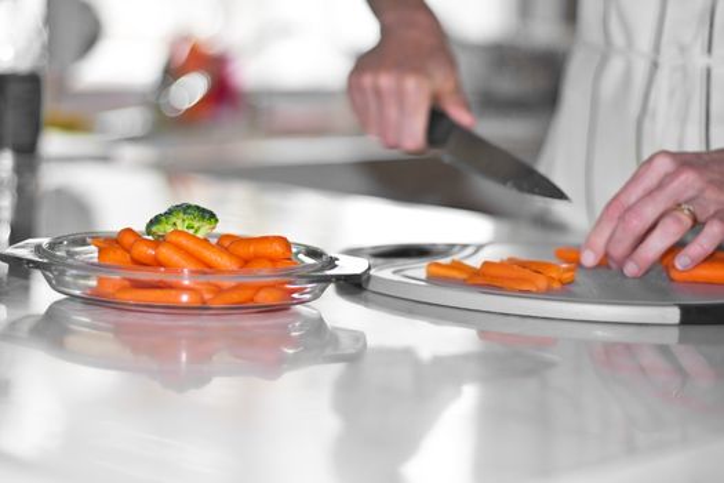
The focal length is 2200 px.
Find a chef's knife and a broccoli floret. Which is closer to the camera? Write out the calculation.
Chef's knife: pixel (486, 158), depth: about 220.2 cm
Broccoli floret: pixel (182, 221), depth: about 173.4 cm
Depths: 173.4 < 220.2
Closer to the camera: broccoli floret
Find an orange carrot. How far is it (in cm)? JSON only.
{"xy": [160, 296], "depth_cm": 165.9}
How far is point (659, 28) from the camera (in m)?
2.469
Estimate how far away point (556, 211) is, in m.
2.622
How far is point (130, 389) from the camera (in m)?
1.477
